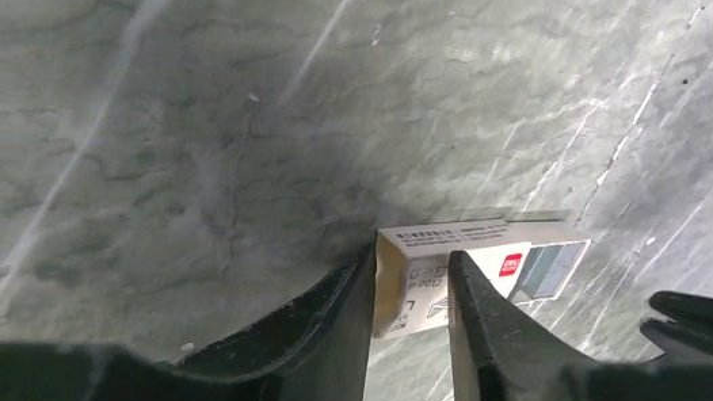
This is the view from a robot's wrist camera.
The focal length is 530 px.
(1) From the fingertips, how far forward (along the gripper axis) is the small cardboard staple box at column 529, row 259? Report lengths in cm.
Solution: 2
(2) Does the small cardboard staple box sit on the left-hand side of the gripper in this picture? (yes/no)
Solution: No
